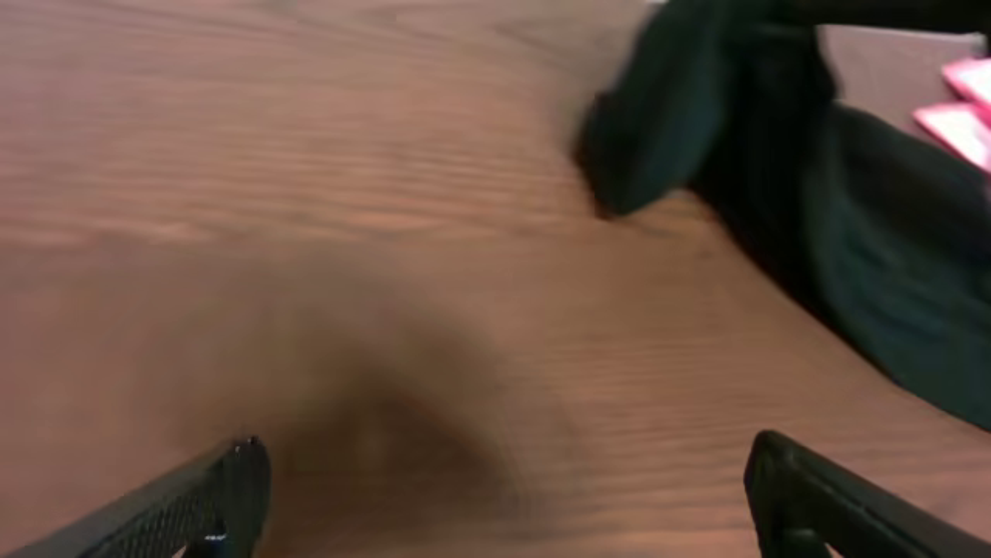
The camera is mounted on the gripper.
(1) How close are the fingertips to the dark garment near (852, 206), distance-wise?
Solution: 41.8 cm
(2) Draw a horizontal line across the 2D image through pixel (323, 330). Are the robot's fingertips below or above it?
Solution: below
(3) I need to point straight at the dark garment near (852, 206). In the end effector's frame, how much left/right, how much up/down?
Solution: 27.8 cm right / 4.9 cm down
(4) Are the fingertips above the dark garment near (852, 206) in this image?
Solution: no
